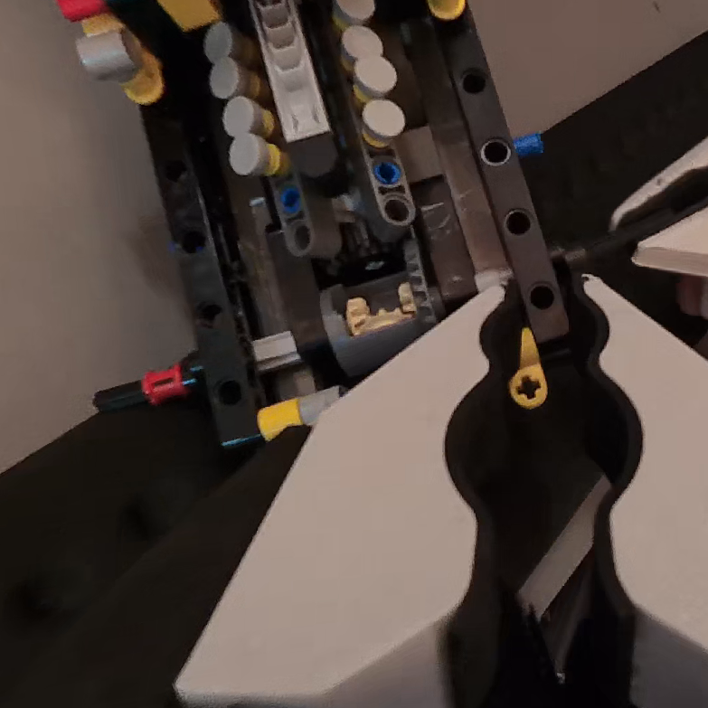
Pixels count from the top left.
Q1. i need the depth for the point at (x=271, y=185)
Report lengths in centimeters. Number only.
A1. 15.4

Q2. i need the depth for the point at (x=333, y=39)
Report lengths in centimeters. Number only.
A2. 15.1

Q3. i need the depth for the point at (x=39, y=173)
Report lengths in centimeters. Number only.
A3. 19.6

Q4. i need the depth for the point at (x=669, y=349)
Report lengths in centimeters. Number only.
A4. 10.1

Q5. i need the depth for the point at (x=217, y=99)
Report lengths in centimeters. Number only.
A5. 16.4

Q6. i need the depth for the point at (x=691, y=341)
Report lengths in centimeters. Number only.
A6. 26.0

